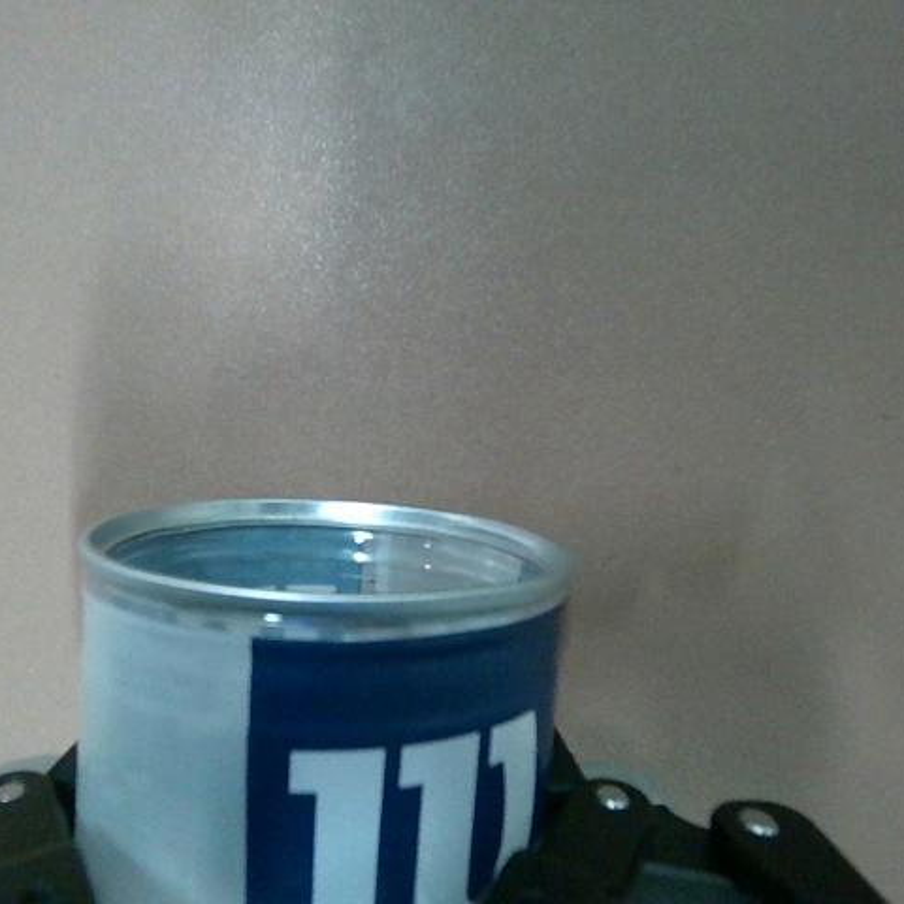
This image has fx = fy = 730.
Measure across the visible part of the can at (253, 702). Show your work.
Physical span ~ 7.2 cm
Endpoints: (83, 700), (552, 706)
Span in pixels = sqrt((552 - 83)**2 + (706 - 700)**2) = 469 px
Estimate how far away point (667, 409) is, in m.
0.148
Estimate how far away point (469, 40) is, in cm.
14.5
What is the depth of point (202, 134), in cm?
15.1
